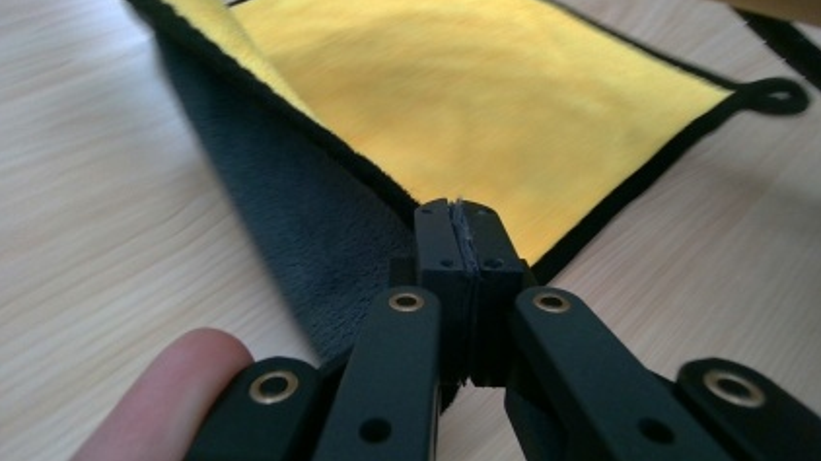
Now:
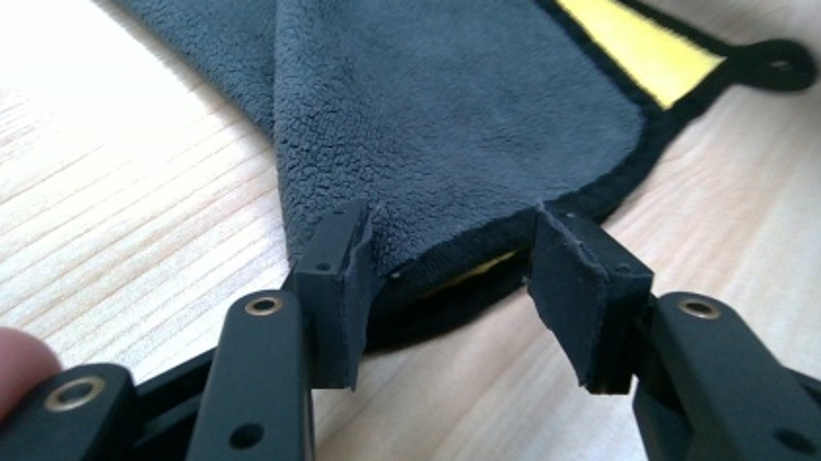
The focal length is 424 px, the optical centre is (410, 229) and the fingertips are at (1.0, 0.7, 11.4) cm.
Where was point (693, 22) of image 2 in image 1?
[712, 68]
